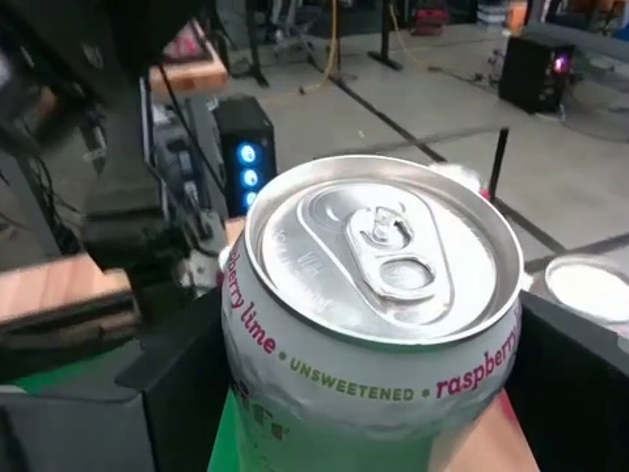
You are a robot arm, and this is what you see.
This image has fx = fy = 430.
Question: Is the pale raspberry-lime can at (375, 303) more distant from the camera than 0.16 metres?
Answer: No

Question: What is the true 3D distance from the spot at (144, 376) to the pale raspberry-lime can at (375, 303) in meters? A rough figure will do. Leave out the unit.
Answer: 0.04

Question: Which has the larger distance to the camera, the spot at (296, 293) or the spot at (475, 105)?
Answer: spot at (475, 105)

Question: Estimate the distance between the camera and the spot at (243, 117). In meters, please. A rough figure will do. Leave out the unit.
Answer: 1.91

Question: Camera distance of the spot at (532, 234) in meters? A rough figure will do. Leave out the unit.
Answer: 1.90

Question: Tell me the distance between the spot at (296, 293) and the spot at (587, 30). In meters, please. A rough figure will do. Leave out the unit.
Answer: 3.64

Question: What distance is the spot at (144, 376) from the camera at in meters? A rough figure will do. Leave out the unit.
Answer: 0.06

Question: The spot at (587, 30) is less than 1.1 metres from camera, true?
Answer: No

